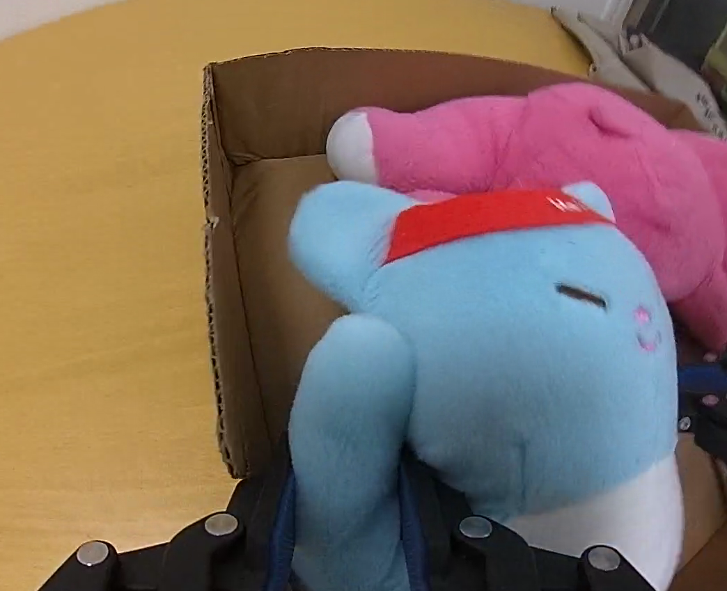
Can you tell how far the surface at (x=93, y=96) is from the camera?
a) 30.8 centimeters
b) 51.1 centimeters
a)
Compute the depth of the table at (x=23, y=295) in camera coordinates.
a) 19.6 centimeters
b) 37.1 centimeters
c) 10.4 centimeters
d) 70.2 centimeters
a)
is the surface at (x=165, y=126) more distant from the lens than the surface at (x=388, y=379)
a) Yes
b) No
a)
The surface at (x=265, y=259) from the table at (x=23, y=295), distance?
a) 10.1 centimeters
b) 15.5 centimeters
b)
